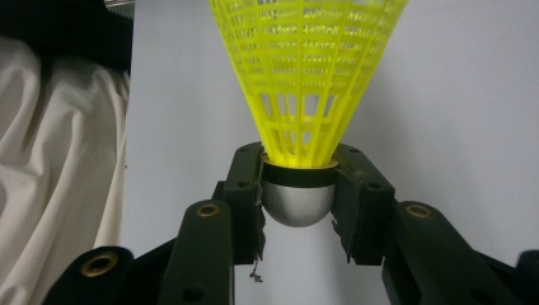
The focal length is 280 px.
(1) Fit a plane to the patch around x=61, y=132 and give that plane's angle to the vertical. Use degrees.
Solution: roughly 35°
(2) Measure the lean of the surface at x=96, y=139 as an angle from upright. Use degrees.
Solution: roughly 14°
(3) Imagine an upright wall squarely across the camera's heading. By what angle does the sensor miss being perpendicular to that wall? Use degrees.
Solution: roughly 21°
